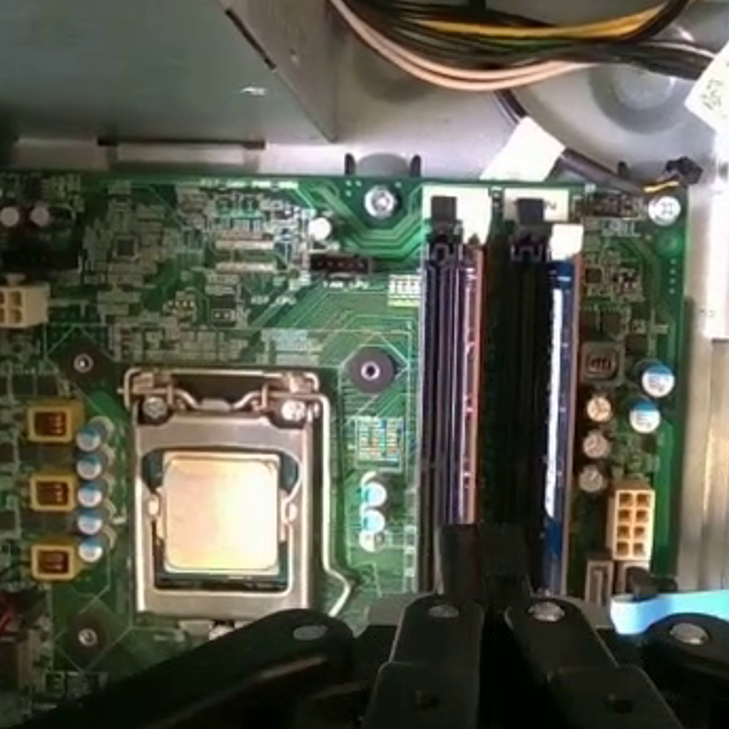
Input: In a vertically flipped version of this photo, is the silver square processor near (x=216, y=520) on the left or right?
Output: left
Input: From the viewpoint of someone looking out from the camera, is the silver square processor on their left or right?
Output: left
